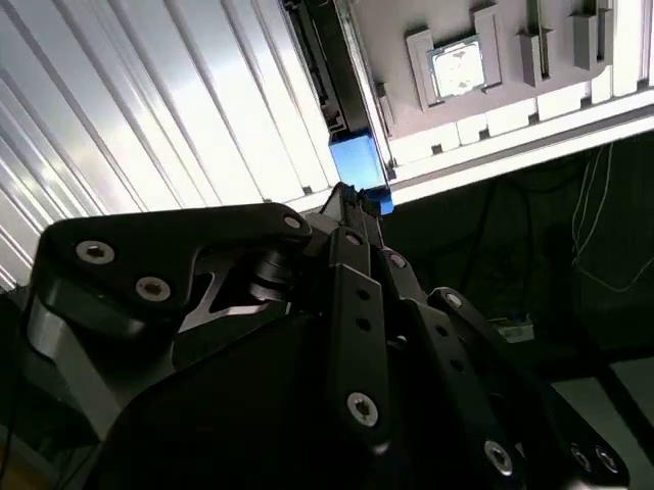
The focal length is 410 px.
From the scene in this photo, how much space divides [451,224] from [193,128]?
1.096 m

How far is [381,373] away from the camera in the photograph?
7.4cm

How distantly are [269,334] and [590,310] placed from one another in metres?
1.717

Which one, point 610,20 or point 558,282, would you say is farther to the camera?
point 558,282

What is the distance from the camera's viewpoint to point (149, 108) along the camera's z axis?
33.9 cm

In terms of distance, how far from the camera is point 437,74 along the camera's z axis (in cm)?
29.3

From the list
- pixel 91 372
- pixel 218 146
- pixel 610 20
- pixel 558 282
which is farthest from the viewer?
pixel 558 282

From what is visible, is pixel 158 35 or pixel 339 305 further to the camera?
pixel 158 35

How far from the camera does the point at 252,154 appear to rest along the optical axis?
0.357 m

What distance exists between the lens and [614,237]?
1.310m

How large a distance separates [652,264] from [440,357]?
66.01 inches

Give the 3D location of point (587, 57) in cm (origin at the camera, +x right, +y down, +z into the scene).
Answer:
(18.0, -12.8, 27.6)

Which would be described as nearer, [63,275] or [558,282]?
[63,275]

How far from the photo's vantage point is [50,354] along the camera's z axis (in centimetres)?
7.3

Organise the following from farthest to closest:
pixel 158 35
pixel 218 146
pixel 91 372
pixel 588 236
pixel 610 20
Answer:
pixel 588 236
pixel 218 146
pixel 158 35
pixel 610 20
pixel 91 372

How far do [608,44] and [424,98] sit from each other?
0.402 feet

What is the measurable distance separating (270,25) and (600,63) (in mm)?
235

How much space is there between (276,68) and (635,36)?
10.42 inches

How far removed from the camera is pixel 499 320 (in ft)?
4.929

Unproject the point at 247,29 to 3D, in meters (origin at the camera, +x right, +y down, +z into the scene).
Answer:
(-0.059, -0.161, 0.303)

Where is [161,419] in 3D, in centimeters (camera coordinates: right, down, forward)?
(-2.3, 2.5, 5.7)

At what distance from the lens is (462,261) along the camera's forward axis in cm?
137.9

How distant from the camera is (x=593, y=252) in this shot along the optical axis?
134.0cm
